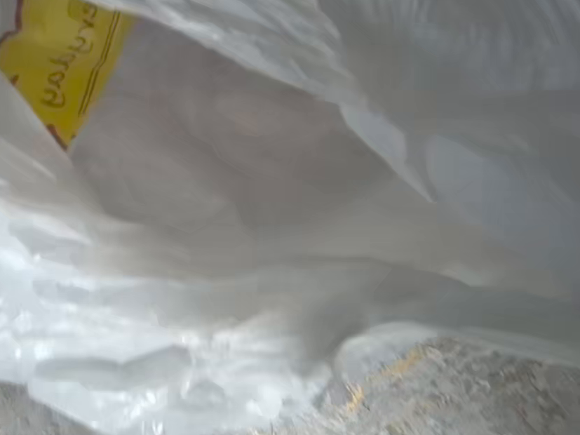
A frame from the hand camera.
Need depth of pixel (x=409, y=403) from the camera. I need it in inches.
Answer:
10 inches.
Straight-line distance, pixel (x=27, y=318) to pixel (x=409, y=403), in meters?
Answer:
0.20 meters.
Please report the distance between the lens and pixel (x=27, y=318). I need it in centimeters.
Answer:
12 centimeters.
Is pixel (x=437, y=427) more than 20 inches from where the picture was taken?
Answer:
No.
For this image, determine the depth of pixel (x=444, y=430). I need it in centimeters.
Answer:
25 centimeters.
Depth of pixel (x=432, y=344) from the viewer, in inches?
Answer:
10 inches.
